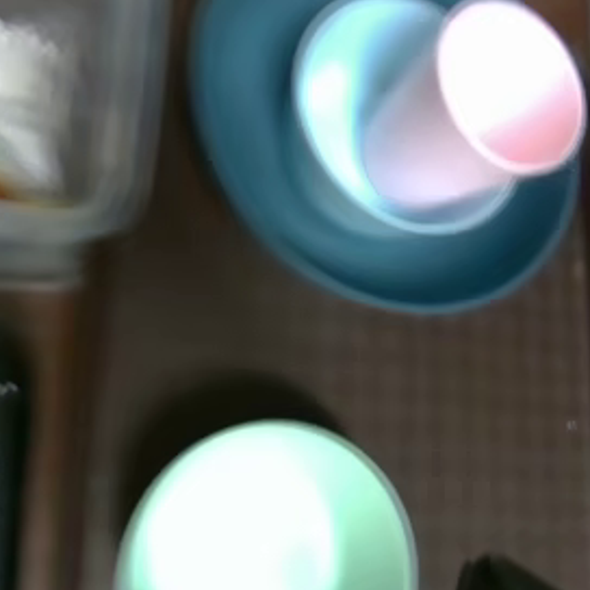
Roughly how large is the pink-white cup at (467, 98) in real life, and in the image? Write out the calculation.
Physical size ≈ 9.3 cm
Endpoints: (364, 133), (574, 63)
Apparent size = √((574 − 364)² + (133 − 63)²) = 221 px
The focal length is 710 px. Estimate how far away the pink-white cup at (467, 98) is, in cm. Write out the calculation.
Distance = focal length × physical size / apparent size = 710 × 9.3 / 221 = 29.9 cm
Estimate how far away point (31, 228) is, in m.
0.219
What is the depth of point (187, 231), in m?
0.336
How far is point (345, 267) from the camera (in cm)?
35.0
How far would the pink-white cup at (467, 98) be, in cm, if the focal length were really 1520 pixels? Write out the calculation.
Distance = focal length × physical size / apparent size = 1520 × 9.3 / 221 = 64.0 cm
